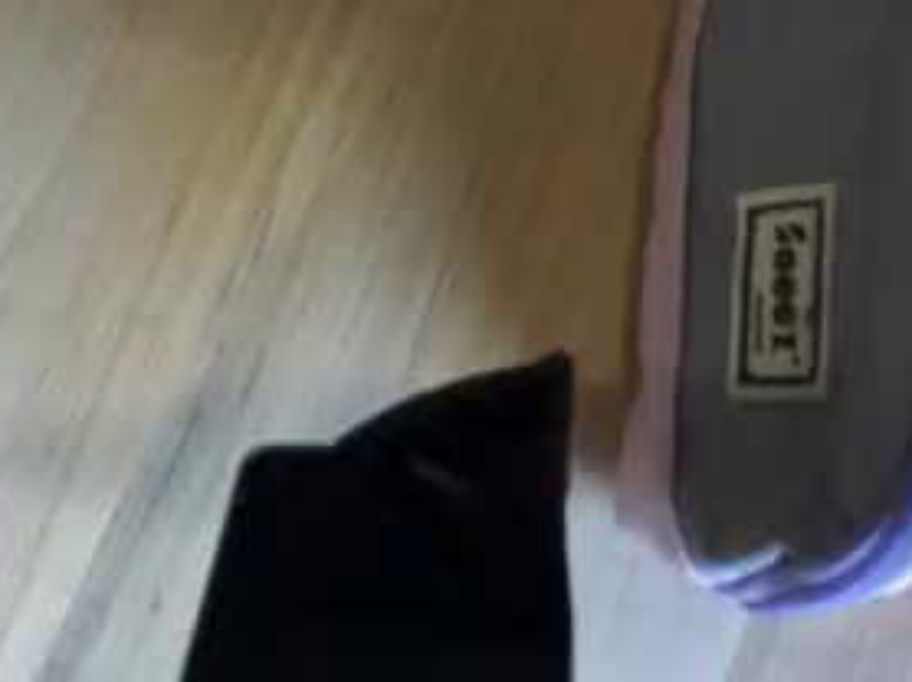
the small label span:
4 cm
